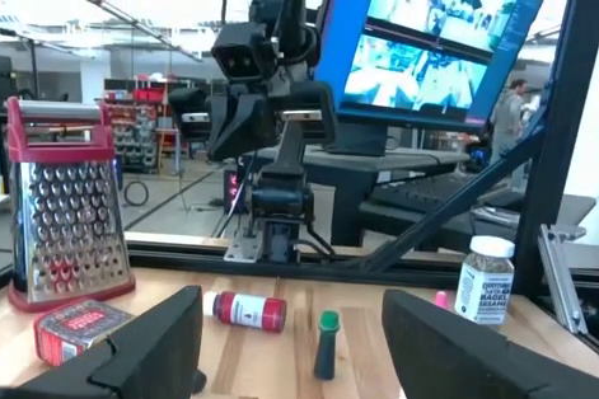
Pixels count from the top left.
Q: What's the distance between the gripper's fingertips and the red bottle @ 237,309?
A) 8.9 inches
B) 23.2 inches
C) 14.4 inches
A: C
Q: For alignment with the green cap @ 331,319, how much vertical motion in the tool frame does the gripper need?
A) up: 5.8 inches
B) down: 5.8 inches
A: B
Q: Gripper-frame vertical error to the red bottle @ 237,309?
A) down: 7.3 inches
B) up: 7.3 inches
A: A
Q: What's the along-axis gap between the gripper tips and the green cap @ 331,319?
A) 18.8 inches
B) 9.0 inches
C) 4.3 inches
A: B
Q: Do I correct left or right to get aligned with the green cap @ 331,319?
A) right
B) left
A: A
